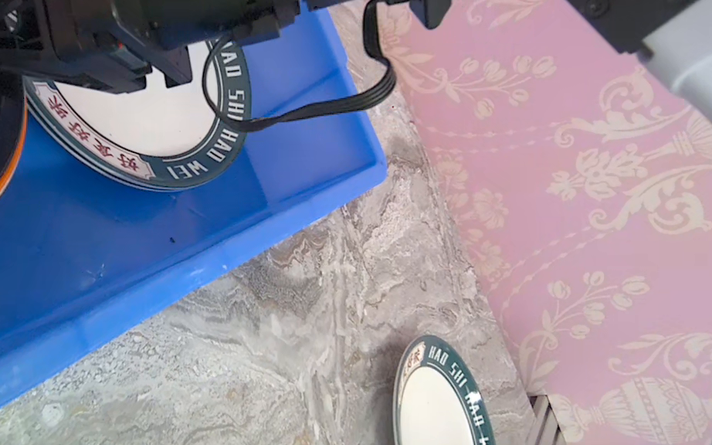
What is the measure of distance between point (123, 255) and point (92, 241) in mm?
20

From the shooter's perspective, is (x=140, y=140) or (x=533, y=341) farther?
(x=533, y=341)

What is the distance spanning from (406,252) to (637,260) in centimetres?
29.5

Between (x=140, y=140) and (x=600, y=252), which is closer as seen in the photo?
(x=140, y=140)

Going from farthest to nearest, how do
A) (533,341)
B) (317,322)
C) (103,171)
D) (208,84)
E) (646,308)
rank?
(533,341) → (646,308) → (317,322) → (208,84) → (103,171)

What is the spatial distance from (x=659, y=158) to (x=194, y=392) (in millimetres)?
587

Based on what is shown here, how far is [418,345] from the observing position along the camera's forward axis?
0.505 m

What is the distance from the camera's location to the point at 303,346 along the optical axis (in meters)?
0.394

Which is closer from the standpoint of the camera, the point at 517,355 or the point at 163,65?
the point at 163,65

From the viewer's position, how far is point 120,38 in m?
0.151

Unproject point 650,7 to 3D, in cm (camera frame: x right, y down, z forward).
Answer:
(7.4, -5.3, 16.6)

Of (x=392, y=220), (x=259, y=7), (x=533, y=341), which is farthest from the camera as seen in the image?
(x=533, y=341)

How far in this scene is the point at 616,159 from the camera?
0.698m

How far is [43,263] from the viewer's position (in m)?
0.231

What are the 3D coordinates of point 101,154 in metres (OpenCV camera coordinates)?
(-0.133, -0.034, 0.250)

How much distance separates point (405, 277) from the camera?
0.563m

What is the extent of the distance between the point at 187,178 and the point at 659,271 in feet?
1.968

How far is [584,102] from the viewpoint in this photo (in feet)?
2.286

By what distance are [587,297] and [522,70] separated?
0.894 feet

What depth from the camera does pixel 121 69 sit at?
17.9 cm

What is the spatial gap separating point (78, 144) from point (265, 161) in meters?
0.166

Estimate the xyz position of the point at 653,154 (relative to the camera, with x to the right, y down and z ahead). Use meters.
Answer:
(0.308, -0.069, 0.685)

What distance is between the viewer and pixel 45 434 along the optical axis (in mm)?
213
